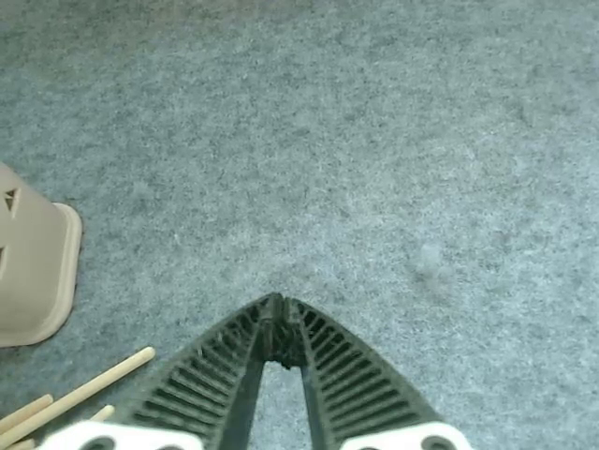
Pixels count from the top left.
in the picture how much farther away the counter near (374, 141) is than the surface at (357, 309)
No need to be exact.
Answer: 4 cm
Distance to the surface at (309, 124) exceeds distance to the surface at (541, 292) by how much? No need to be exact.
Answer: 5 cm
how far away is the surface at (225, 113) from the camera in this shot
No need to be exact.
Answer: 24 cm
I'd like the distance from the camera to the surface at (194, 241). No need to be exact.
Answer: 21 cm
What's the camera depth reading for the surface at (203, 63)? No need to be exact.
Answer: 26 cm
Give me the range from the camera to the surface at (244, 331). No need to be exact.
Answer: 11 cm
